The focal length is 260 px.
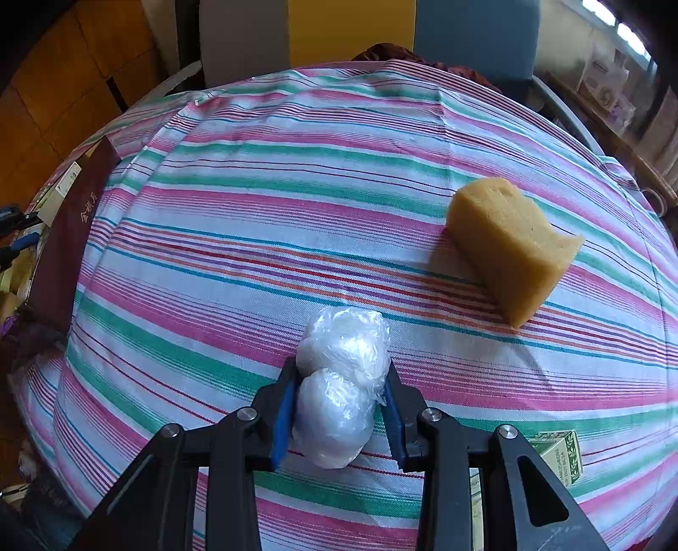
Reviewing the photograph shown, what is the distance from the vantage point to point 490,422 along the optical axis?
10.7 cm

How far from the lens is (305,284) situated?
14.3cm

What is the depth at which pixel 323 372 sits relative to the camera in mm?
93

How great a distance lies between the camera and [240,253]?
151 mm

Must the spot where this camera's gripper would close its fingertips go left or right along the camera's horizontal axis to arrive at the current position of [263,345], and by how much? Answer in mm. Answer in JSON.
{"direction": "left", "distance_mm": 39}

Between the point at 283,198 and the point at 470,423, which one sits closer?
the point at 470,423

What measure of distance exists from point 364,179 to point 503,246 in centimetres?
10.9

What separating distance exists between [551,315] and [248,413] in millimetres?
180

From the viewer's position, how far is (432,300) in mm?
137

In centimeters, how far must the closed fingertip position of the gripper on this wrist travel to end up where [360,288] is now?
4.4

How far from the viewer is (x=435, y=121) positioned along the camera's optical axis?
8.16 inches

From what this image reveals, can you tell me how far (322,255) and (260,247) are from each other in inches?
1.53

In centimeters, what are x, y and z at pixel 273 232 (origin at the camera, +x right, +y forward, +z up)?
(-4.0, 15.7, 4.0)

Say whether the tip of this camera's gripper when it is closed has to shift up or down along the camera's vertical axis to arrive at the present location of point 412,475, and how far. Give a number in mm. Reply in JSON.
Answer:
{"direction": "down", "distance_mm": 49}

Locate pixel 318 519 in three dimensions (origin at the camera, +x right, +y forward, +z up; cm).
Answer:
(-0.9, 9.0, -10.8)

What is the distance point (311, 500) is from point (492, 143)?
1.053ft

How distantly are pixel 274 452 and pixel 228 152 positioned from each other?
23.4cm

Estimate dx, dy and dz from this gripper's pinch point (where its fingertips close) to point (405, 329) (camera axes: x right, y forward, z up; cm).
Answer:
(3.4, 0.2, 1.9)

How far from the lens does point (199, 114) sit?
0.842 ft

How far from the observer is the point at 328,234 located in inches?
6.12

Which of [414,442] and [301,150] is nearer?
[414,442]

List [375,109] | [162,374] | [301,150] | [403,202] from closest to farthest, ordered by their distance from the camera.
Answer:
[162,374]
[403,202]
[301,150]
[375,109]

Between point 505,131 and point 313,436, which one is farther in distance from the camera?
point 505,131

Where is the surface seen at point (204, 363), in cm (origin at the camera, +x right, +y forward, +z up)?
(-7.2, 12.5, -3.7)

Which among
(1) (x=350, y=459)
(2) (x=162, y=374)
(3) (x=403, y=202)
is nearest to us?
(1) (x=350, y=459)

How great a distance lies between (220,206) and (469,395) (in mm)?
200

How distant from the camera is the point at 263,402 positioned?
0.084 m
